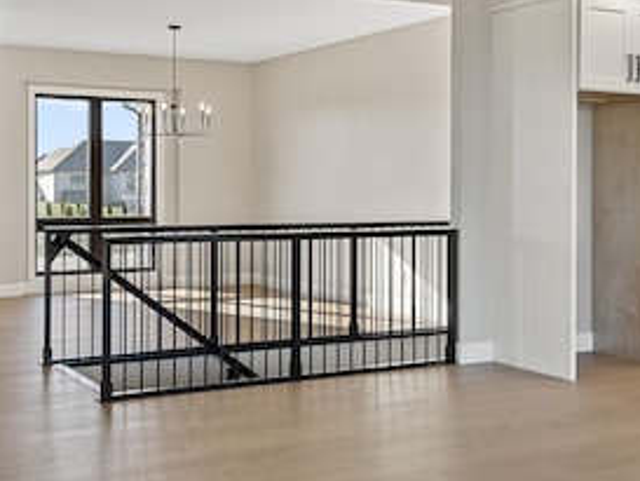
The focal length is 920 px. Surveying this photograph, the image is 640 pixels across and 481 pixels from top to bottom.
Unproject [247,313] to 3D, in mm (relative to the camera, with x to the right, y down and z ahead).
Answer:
(-687, 675, 8659)

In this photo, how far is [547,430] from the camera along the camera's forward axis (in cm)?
460

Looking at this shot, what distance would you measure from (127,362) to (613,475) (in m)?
3.30

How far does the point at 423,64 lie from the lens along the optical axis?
891cm

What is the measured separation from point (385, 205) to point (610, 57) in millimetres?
3965

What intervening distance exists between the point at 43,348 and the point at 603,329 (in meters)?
4.05

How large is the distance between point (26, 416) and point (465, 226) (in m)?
3.14

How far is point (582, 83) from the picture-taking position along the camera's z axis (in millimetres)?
5723

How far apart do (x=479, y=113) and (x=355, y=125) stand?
3756mm

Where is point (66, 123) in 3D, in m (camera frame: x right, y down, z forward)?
(-3.02, -1.40, 10.83)

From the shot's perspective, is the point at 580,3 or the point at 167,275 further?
the point at 167,275

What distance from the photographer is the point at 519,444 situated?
4351 mm

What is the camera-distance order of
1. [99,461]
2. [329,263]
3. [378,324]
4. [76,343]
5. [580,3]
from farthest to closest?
[329,263], [378,324], [76,343], [580,3], [99,461]

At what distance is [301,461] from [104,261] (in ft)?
5.89

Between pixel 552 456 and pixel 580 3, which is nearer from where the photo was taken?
pixel 552 456

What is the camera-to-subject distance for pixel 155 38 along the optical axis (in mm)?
9616

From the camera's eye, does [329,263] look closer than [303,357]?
No

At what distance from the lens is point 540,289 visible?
19.9 feet

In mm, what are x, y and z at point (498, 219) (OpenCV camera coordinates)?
(1203, -148, 6322)

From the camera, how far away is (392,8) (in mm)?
7889

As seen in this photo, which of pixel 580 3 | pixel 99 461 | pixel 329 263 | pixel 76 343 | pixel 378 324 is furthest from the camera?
pixel 329 263

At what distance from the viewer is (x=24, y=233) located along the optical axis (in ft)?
34.2

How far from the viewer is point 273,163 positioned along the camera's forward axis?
11569 mm
